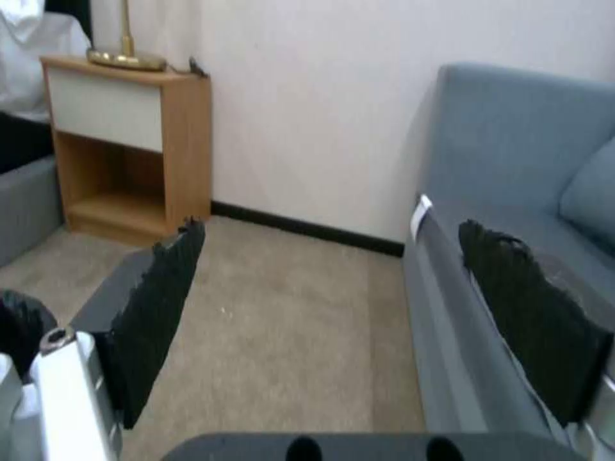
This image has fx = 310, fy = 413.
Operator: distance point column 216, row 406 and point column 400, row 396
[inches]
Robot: The distance separating point column 216, row 406 and point column 400, row 396 is roughly 17 in.
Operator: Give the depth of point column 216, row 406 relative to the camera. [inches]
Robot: The depth of point column 216, row 406 is 26 in.
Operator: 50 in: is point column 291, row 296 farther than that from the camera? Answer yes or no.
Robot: no
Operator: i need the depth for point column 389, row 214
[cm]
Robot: The distance between the lens and point column 389, row 214 is 124 cm.
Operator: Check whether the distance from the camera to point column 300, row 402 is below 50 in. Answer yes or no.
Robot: yes
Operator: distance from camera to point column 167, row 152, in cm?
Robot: Point column 167, row 152 has a depth from the camera of 98 cm.
